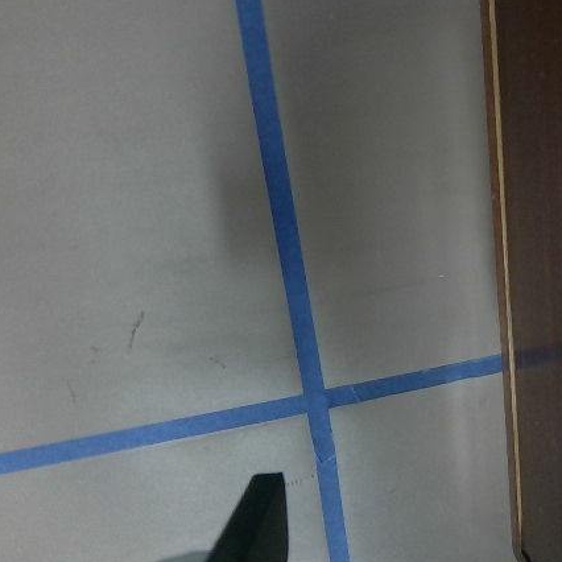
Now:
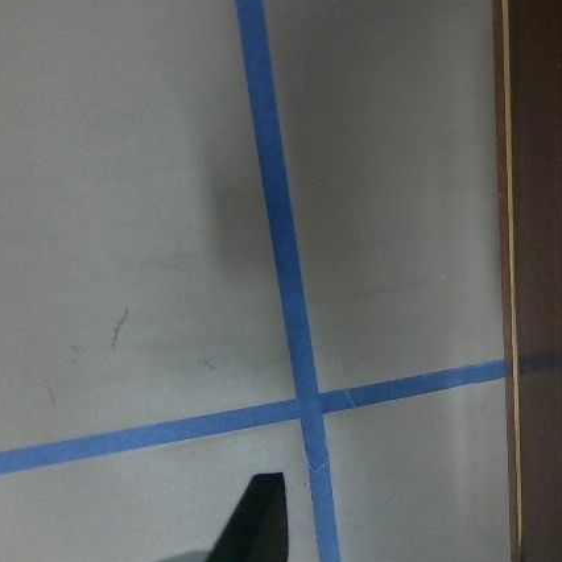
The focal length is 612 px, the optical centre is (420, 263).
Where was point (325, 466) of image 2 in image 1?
[332, 459]
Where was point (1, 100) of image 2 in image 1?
[24, 119]
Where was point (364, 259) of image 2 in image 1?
[365, 260]
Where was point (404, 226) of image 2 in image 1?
[402, 228]
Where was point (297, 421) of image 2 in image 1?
[304, 416]
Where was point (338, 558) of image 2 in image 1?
[346, 548]
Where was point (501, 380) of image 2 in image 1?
[499, 374]
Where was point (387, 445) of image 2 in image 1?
[390, 438]
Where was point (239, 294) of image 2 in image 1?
[247, 296]
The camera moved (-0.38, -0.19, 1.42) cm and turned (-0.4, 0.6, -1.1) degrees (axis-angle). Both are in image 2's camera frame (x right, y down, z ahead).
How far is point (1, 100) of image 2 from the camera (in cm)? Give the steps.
In image 1: (24, 119)
Lens distortion: small
With the camera's turn undone = (24, 119) rotated by (0.4, -0.6, 1.1) degrees = (17, 106)
Parallax in x = 17 - 1 = 16 px
Pixels from centre = 17 - 420 = -403 px
Depth = (focal length * move right - pixels from centre * move ahead) / parallax = (612 * (-0.38) - (-403) * 1.42) / 16 = (-232.56 - (-572.26)) / 16 = 339.7 / 16 = 21.2 cm
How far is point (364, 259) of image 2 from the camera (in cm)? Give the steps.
In image 1: (365, 260)
Lens distortion: small
With the camera's turn undone = (365, 260) rotated by (0.4, -0.6, 1.1) degrees = (359, 255)
Parallax in x = 359 - 364 = -5 px, too small to triangulate
Depth by eye ≈ 26.6 cm
